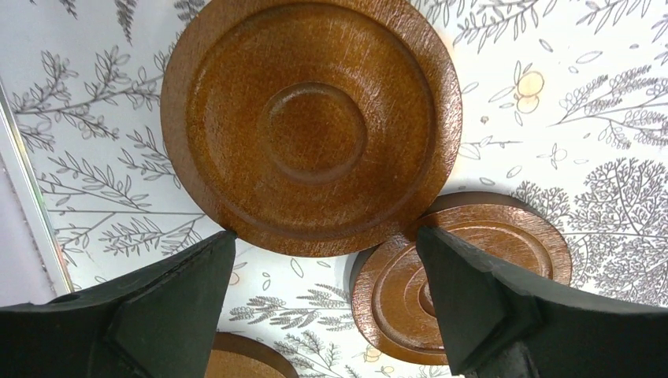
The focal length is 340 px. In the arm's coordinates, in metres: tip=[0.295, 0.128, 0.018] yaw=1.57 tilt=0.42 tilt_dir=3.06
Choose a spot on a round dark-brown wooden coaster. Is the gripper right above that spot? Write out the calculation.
Round dark-brown wooden coaster: pixel (312, 98)
Where the gripper would land: (330, 235)
Gap right in the image ≈ -0.007 m
Gap up in the image ≈ 0.060 m
Image right, in the arm's axes = (cos(yaw), sin(yaw)) = (cos(1.57), sin(1.57)) = (0.001, 1.000)
Image up, in the arm's axes = (-sin(yaw), cos(yaw)) = (-1.000, 0.001)
Move = gap right × image right + gap up × image up = -0.007 × (0.001, 1.000) + 0.060 × (-1.000, 0.001) = (-0.060, -0.007) m
Goal = tip + move = (0.295, 0.128) + (-0.060, -0.007) = (0.235, 0.121) m
Length of the move = √((-0.060)² + (-0.007)²) = 0.060 m
Lined up (within 0.02 m)? 0.060 ≥ 0.02, so no
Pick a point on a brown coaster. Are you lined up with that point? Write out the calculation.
Brown coaster: pixel (242, 357)
Where the gripper would land: (330, 235)
Gap right in the image ≈ -0.050 m
Gap up in the image ≈ -0.083 m
Image right, in the arm's axes = (cos(yaw), sin(yaw)) = (cos(1.57), sin(1.57)) = (0.001, 1.000)
Image up, in the arm's axes = (-sin(yaw), cos(yaw)) = (-1.000, 0.001)
Move = gap right × image right + gap up × image up = -0.050 × (0.001, 1.000) + (-0.083) × (-1.000, 0.001) = (0.083, -0.050) m
Goal = tip + move = (0.295, 0.128) + (0.083, -0.050) = (0.378, 0.078) m
Length of the move = √(0.083² + (-0.050)²) = 0.097 m
Lined up (within 0.02 m)? 0.097 ≥ 0.02, so no
